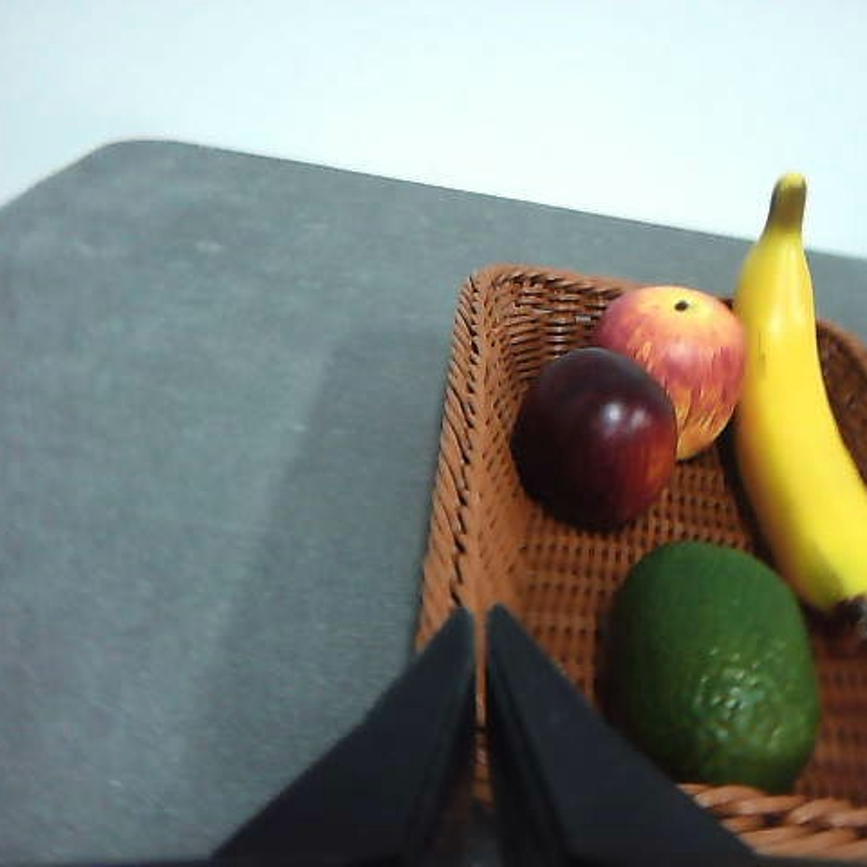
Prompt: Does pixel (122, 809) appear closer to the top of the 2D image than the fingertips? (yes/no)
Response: no

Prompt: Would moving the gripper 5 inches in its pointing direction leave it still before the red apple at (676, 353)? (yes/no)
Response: yes

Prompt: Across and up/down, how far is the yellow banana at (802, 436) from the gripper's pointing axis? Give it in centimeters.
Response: 12.9 centimeters to the right, 4.6 centimeters down

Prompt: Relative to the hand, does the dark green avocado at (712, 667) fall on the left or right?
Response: right

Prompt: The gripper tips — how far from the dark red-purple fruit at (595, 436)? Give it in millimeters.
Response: 180 millimeters

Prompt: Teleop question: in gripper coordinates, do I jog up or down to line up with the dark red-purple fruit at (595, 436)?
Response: down

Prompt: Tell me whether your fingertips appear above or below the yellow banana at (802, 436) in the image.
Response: below

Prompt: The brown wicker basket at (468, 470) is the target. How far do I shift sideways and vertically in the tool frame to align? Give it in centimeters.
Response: 0.5 centimeters to the left, 2.8 centimeters down

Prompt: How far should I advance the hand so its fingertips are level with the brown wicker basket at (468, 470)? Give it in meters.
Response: 0.129 meters

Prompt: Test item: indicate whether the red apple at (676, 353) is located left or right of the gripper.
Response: right

